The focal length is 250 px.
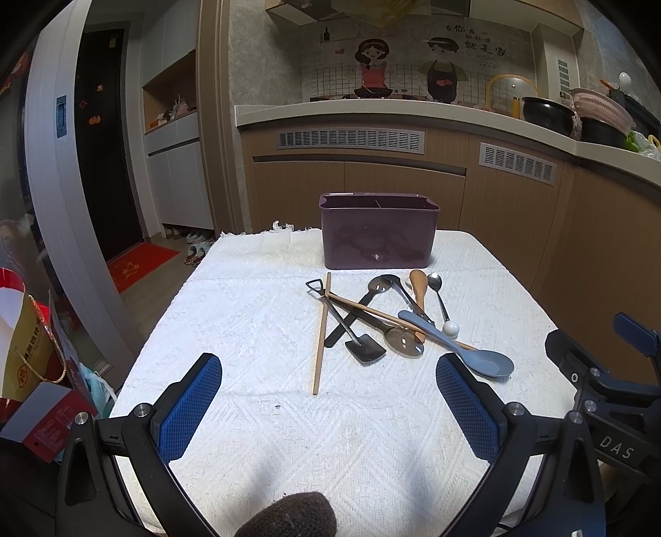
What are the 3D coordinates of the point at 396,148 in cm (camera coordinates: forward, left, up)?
(77.2, -23.2, 45.8)

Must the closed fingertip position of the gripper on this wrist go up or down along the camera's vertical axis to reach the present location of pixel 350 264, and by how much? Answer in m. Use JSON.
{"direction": "up", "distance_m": 0.061}

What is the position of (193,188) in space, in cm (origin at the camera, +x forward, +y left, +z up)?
(152.1, 94.7, 64.6)

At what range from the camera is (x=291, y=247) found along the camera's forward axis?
485 millimetres

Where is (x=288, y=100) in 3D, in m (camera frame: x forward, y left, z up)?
(1.199, 0.239, 1.049)

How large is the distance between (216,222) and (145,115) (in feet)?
4.90

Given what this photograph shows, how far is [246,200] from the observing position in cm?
116.0

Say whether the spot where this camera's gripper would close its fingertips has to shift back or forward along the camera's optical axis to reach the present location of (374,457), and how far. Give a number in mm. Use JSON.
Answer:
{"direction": "forward", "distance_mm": 39}

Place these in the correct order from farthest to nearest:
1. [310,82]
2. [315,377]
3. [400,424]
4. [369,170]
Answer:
[310,82]
[369,170]
[315,377]
[400,424]

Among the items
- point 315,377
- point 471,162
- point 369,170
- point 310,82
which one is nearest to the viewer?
point 315,377

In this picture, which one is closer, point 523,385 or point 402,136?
point 523,385

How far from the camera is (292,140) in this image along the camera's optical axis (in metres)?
0.91

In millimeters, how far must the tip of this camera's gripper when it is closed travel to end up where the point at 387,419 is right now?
124

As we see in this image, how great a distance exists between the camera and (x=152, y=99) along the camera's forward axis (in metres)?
1.34

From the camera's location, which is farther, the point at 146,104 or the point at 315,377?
the point at 146,104

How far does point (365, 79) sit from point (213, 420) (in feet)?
5.22

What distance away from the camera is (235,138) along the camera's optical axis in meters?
0.96

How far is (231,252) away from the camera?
47.8cm

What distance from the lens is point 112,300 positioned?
0.67 meters

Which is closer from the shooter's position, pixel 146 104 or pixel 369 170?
pixel 369 170

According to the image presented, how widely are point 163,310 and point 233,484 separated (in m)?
1.26

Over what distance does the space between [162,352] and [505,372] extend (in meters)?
0.40

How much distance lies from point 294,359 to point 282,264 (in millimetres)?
207

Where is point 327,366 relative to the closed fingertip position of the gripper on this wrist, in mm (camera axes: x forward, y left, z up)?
(126, 1, -54)

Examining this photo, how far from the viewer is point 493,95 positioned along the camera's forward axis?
2.739 feet

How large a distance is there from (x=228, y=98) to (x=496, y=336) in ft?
4.01

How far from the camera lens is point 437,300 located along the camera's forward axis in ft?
1.12
